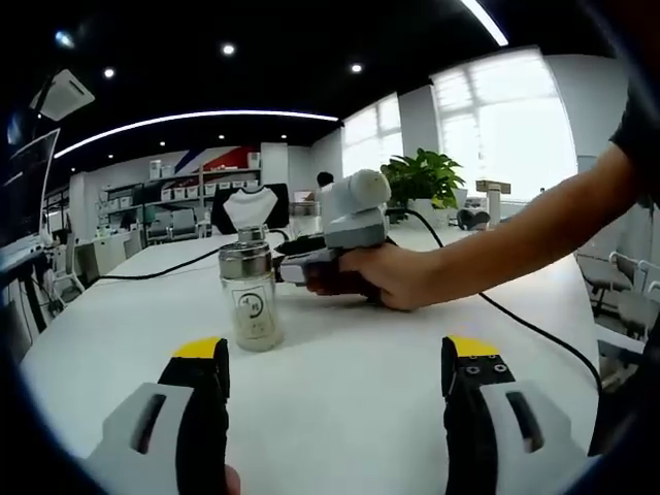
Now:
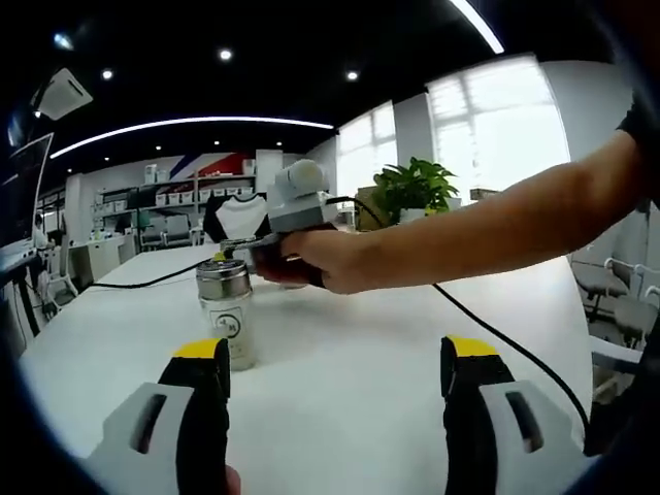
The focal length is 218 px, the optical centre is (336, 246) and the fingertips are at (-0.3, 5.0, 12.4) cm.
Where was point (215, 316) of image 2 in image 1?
[238, 295]
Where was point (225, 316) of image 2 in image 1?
[248, 295]
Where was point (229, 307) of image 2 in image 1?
[252, 286]
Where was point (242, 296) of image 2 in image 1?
[265, 276]
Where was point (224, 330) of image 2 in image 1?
[246, 309]
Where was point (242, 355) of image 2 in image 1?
[264, 335]
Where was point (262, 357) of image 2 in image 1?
[283, 338]
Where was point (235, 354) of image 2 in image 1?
[257, 334]
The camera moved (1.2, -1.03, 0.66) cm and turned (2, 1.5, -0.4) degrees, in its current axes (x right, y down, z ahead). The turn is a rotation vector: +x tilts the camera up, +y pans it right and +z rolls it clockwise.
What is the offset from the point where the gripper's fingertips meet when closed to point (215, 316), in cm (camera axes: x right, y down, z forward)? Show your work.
In image 1: (238, 295)
Lens distortion: too large to triangulate
Depth by eye ≈ 13.7 cm
Right of the camera ≈ -9.0 cm
Down from the camera ≈ 5.2 cm
Offset = (right, down, depth) - fingertips = (-9.0, 5.2, 13.7) - (-0.3, 5.0, 12.4) = (-8.7, 0.2, 1.3) cm
Is that point where the fingertips would close? no
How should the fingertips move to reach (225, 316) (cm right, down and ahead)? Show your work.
In image 1: (248, 295)
Lens distortion: too large to triangulate
Depth by eye ≈ 13.9 cm
Right of the camera ≈ -8.2 cm
Down from the camera ≈ 5.1 cm
Offset = (right, down, depth) - fingertips = (-8.2, 5.1, 13.9) - (-0.3, 5.0, 12.4) = (-7.9, 0.1, 1.5) cm
Is that point where the fingertips would close? no
